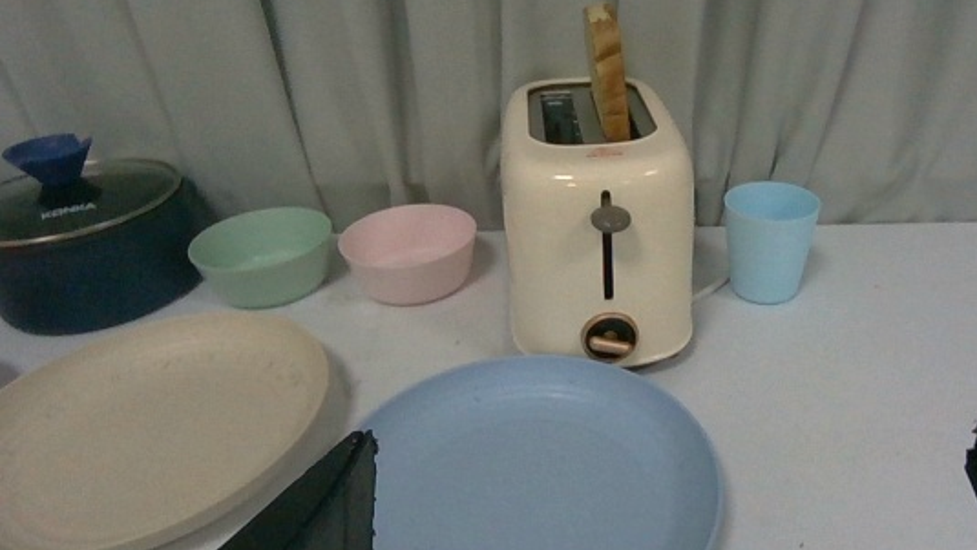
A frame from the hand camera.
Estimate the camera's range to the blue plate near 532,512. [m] 0.417
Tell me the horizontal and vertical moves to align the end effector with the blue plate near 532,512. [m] left 0.039, then down 0.258
